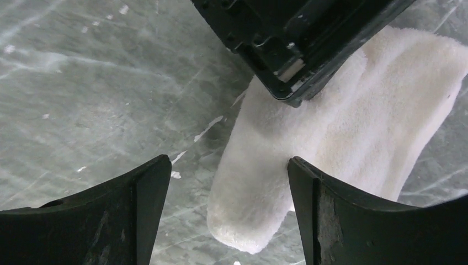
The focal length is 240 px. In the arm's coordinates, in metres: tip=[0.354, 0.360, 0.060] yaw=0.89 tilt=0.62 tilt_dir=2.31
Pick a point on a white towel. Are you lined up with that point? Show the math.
White towel: pixel (360, 131)
Where the gripper would land, going straight down: (227, 151)
Error right in the image ≈ 0.105 m
Error up in the image ≈ 0.009 m
Image right, in the arm's axes = (cos(yaw), sin(yaw)) = (cos(0.89), sin(0.89)) = (0.629, 0.777)
Image up, in the arm's axes = (-sin(yaw), cos(yaw)) = (-0.777, 0.629)
Move = error right × image right + error up × image up = 0.105 × (0.629, 0.777) + 0.009 × (-0.777, 0.629) = (0.059, 0.087) m
New position = tip + move = (0.354, 0.360) + (0.059, 0.087) = (0.413, 0.447) m
Distance to move = √(0.059² + 0.087²) = 0.105 m
Lined up (within 0.02 m)? 0.105 ≥ 0.02, so no
